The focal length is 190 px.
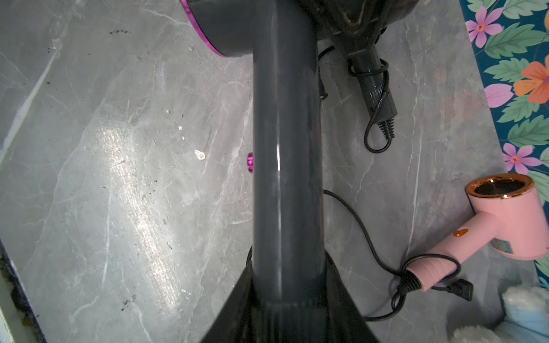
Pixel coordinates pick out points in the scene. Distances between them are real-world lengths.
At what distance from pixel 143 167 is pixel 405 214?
369mm

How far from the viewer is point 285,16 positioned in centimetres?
7.7

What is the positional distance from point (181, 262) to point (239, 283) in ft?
0.59

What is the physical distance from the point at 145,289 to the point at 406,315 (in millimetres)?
364

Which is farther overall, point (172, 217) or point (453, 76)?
point (453, 76)

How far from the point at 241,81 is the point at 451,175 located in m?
0.38

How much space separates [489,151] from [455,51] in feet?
0.62

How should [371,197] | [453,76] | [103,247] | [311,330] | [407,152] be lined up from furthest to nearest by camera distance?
[453,76] → [407,152] → [371,197] → [103,247] → [311,330]

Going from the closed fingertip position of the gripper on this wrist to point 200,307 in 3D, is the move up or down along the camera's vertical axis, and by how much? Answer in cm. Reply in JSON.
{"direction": "down", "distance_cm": 10.3}

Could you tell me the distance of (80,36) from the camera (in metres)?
0.21

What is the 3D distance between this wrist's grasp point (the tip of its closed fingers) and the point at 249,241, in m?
0.16

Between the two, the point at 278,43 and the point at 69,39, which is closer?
the point at 278,43

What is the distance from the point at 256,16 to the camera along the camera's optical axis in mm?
83

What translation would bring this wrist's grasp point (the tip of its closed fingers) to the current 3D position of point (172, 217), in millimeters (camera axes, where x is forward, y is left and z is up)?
(127, 129, -4)

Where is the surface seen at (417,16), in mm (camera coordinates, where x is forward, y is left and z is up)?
(334, -232, 244)

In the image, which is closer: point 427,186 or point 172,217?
point 172,217

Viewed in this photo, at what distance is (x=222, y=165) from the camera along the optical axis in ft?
0.79

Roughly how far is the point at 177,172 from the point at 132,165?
1.81 inches

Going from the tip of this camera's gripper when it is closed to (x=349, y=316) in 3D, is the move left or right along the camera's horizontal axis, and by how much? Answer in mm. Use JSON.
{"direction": "right", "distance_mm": 20}

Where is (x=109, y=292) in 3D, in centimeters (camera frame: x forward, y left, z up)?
(20.4, 18.4, -12.4)

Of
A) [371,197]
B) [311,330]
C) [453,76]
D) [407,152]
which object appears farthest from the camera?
[453,76]

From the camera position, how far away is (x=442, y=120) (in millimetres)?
338

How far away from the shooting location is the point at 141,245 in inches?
8.40

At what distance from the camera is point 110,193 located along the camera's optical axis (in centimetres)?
20.8

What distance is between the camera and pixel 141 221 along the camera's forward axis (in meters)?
0.21

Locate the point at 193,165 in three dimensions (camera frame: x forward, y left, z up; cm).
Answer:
(23.1, 10.7, 0.2)

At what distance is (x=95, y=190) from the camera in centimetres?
20.5
